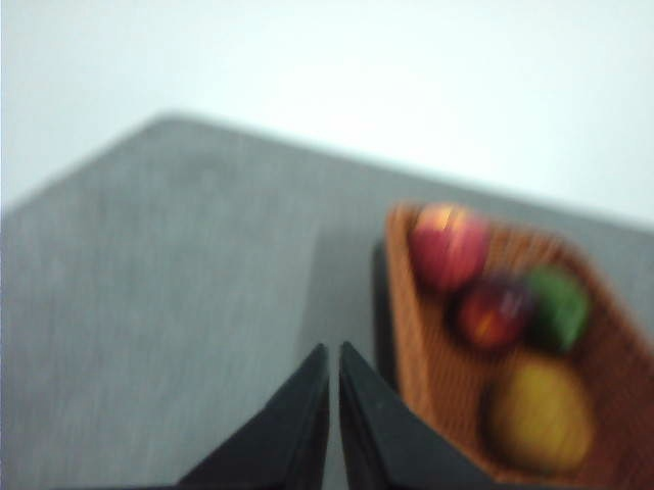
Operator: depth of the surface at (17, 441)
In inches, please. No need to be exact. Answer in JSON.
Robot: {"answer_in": 10}
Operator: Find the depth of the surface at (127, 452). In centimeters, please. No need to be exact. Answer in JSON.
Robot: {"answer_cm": 25}
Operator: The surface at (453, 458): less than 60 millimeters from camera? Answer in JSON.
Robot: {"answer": false}
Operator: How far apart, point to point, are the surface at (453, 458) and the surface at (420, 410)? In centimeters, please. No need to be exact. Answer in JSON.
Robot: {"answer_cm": 18}
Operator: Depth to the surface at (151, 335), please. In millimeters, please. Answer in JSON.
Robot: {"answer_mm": 330}
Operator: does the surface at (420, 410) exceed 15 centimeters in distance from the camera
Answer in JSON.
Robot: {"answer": true}
